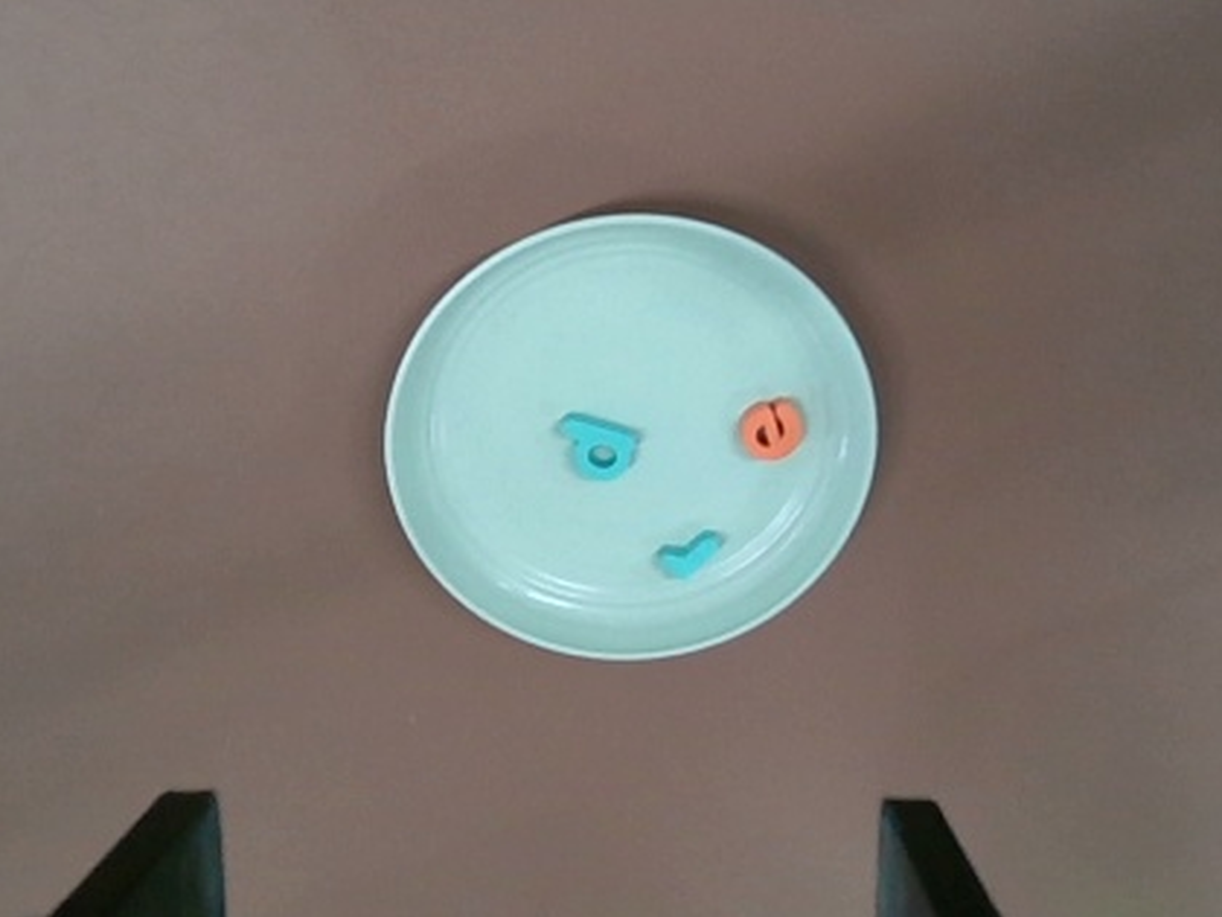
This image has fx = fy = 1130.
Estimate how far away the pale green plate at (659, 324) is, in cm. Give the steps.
Actual size ≈ 19.6 cm
Edge pixels: (385, 438), (874, 438)
Apparent size = 874 - 385 = 489 px
Distance = focal length * actual size / apparent size = 1130 * 19.6 / 489 = 45.3 cm
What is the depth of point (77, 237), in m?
0.433
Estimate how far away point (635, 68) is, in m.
0.415
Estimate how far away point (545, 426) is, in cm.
47.0
